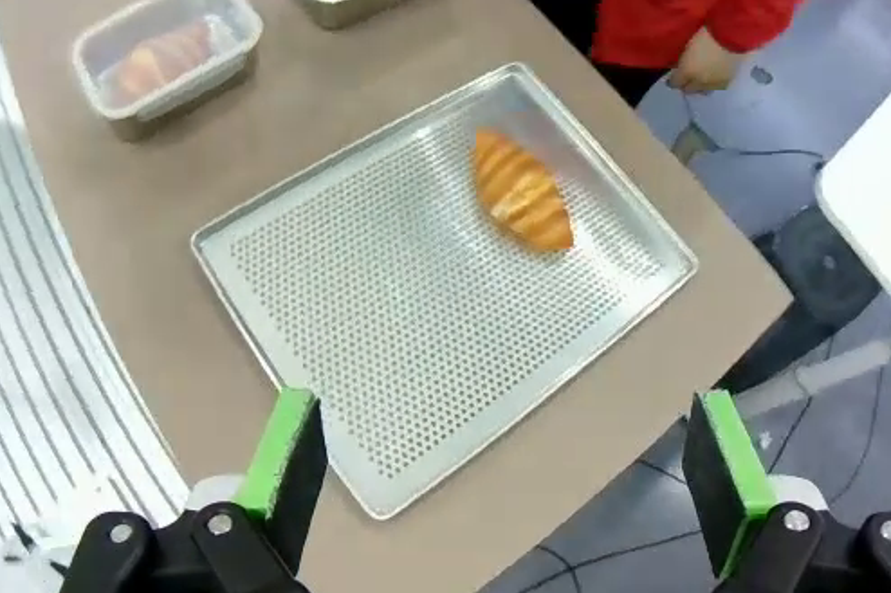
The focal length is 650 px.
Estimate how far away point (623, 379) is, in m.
0.599
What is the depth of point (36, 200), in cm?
66.9
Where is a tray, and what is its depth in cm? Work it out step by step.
Location: (370, 285)
Opposite edges: (355, 142), (542, 401)
Span in the image = √((542 − 355)² + (401 − 142)²) = 319 px
Real span ≈ 30.9 cm
Depth = focal length × real span ÷ span in the image = 650 × 30.9 ÷ 319 = 63.0 cm
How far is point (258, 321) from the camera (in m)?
0.546
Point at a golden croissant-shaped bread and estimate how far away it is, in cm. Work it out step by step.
Location: (518, 195)
Opposite edges: (474, 147), (571, 244)
Span in the image = √((571 − 474)² + (244 − 147)²) = 137 px
Real span ≈ 13.5 cm
Depth = focal length × real span ÷ span in the image = 650 × 13.5 ÷ 137 = 64.1 cm
